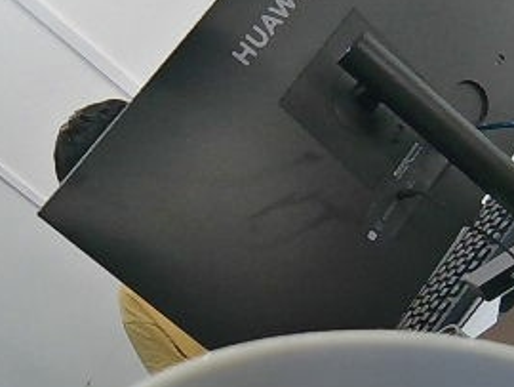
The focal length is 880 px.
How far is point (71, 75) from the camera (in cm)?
251.1
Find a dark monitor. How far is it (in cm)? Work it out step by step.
Pixel: (257, 197)
Opposite edges: (211, 6), (465, 221)
Size in pixels = √((465 − 211)² + (221 − 6)²) = 333 px
True size ≈ 31.4 cm
Distance from the camera = focal length × true size ÷ size in pixels = 880 × 31.4 ÷ 333 = 83.0 cm
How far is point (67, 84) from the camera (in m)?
2.518
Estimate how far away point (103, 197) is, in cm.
74.6
